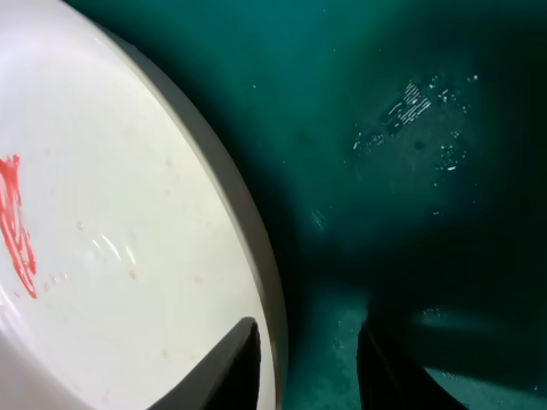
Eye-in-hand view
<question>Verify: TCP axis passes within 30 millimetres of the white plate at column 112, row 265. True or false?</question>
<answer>False</answer>
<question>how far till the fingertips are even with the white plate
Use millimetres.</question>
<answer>33 millimetres</answer>
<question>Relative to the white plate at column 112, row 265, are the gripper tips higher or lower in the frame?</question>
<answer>Lower</answer>
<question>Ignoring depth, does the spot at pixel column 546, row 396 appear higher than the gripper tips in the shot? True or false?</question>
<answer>False</answer>
